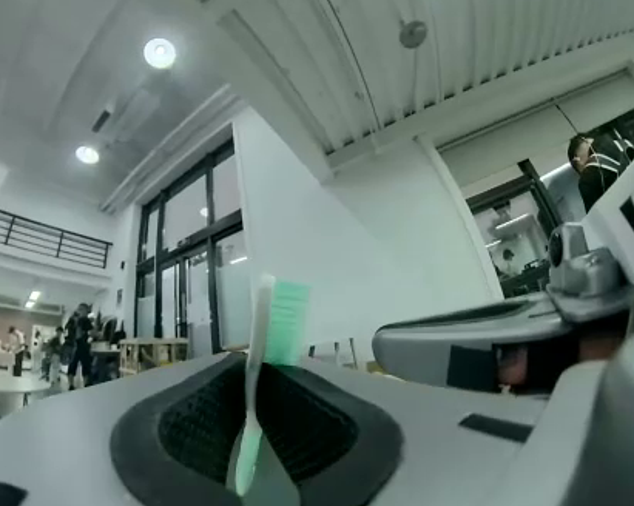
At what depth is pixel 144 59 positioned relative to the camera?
2.290 metres

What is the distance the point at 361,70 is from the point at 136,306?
5.189m

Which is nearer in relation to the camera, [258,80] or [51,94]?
[258,80]

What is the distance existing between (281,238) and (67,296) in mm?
5808

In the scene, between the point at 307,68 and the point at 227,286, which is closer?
the point at 307,68

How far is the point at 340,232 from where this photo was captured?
240.0 centimetres

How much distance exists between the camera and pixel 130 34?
1.855m

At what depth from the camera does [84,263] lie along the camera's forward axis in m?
3.495

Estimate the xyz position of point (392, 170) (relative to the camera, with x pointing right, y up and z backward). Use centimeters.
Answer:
(78.1, 80.8, -231.0)

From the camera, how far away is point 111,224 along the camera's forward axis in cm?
431.8

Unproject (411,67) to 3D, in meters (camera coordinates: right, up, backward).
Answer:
(0.889, 1.518, -1.664)

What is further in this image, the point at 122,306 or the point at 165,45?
the point at 122,306

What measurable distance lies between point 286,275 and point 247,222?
91.2 centimetres

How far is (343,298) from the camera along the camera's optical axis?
226.1 cm

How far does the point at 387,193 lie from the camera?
229.3cm

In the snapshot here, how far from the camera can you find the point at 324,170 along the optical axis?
2.369m

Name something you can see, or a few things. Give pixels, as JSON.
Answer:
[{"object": "toothbrush", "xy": [286, 324]}]

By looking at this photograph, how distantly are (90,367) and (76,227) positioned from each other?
330.8cm
